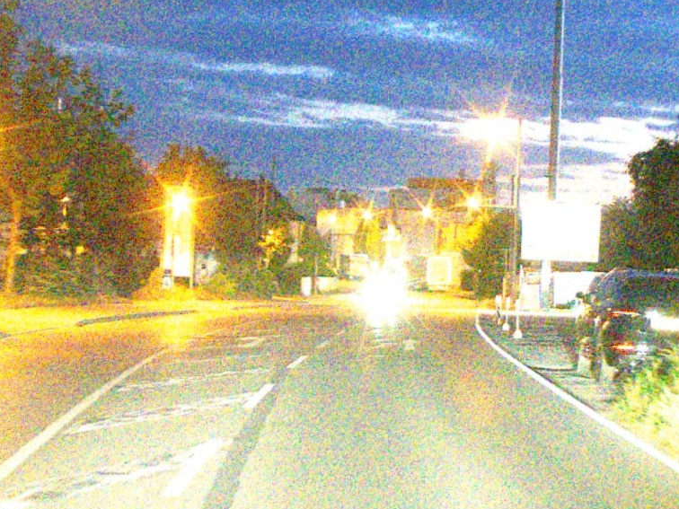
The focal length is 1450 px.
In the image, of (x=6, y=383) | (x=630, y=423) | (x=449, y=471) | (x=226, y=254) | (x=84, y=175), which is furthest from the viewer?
(x=226, y=254)

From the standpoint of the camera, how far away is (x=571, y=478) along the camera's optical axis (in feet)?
35.6

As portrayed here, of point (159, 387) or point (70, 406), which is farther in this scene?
point (159, 387)

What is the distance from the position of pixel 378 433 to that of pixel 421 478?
300 cm

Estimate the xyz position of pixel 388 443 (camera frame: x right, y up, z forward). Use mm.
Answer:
(434, -1588, 12759)

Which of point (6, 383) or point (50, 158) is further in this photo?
point (50, 158)

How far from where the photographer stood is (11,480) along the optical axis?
1005 cm

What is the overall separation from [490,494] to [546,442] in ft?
11.1

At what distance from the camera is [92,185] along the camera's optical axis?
48.5 metres

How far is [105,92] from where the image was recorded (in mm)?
50133

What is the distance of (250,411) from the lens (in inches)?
605

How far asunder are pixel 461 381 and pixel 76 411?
272 inches

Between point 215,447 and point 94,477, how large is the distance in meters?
1.99

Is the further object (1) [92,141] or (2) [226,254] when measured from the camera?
(2) [226,254]

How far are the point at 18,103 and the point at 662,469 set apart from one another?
33500mm

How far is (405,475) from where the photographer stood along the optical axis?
1093 centimetres

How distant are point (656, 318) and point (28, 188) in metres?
26.8

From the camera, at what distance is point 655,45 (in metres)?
14.4

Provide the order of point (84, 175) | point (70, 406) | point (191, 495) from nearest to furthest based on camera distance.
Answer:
point (191, 495), point (70, 406), point (84, 175)

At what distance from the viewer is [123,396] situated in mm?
16781

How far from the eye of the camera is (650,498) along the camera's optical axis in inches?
386

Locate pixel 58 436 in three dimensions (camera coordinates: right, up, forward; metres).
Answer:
(-2.43, -1.51, 12.62)

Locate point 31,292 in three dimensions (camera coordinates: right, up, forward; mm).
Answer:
(-9141, -1058, 43352)
